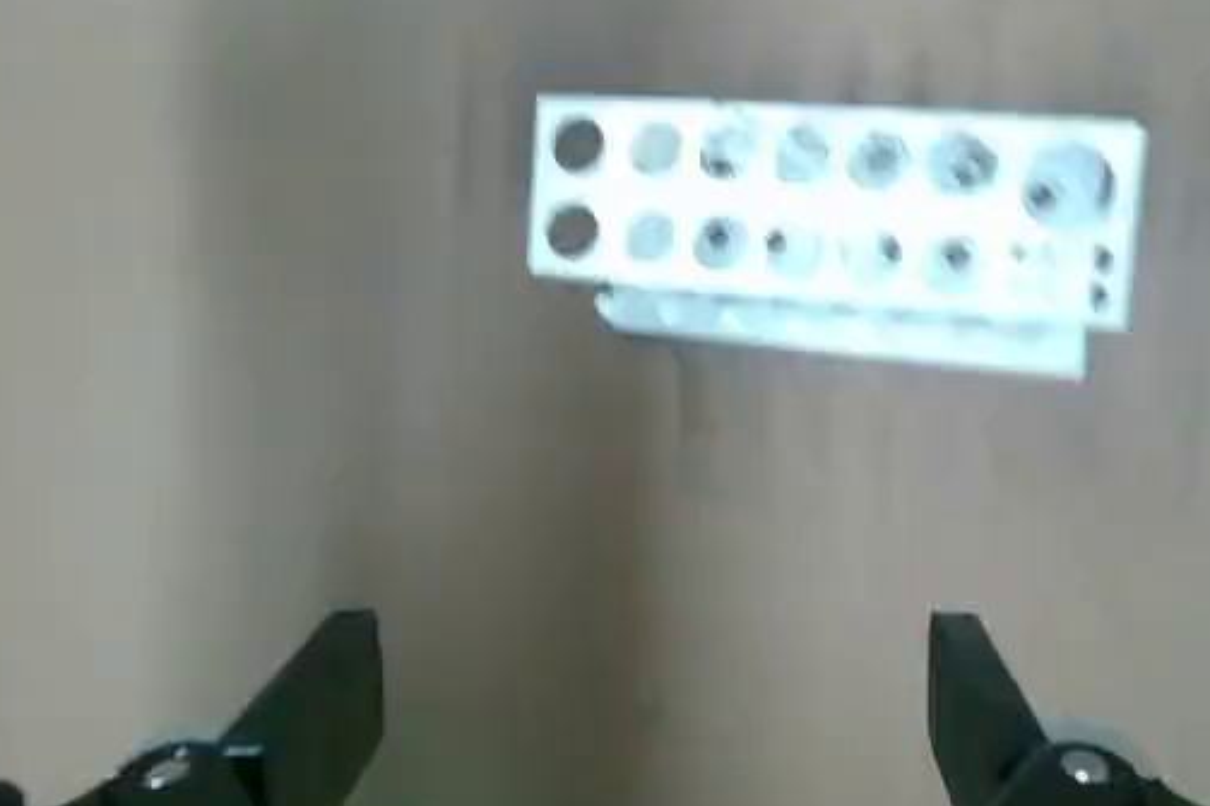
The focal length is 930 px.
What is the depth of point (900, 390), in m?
0.429
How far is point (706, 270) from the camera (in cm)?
35.1
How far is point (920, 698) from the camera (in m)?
0.437
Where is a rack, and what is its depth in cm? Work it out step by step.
Location: (831, 227)
Edge pixels: (530, 218), (1133, 250)
Span in the image = sqrt((1133 - 530)^2 + (250 - 218)^2) = 604 px
True span ≈ 22.2 cm
Distance = focal length * true span / span in the image = 930 * 22.2 / 604 = 34.2 cm
